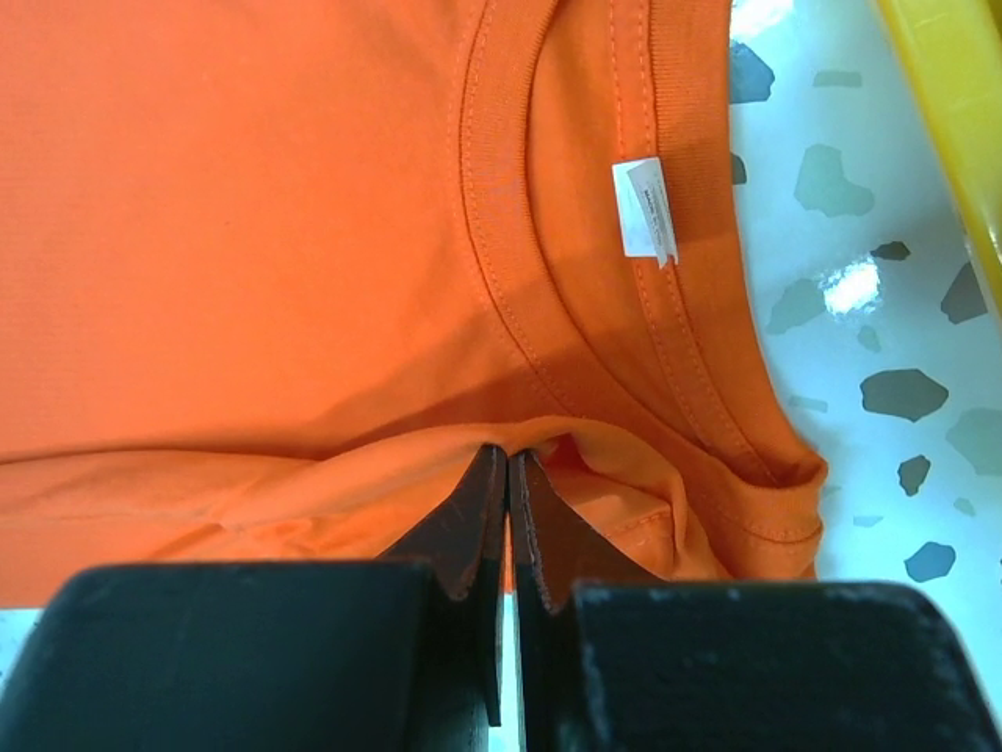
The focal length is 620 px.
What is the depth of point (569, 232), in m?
0.183
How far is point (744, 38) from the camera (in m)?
0.152
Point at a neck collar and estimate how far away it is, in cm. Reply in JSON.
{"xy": [517, 314], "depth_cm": 19.8}
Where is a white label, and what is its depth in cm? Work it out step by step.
Pixel: (644, 209)
Opposite edges: (635, 159), (651, 257)
Apparent span = sqrt((651 - 635)^2 + (257 - 159)^2) = 99 px
True span: about 2.7 cm
Depth = focal length * true span / apparent span = 620 * 2.7 / 99 = 16.9 cm
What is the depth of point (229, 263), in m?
0.234
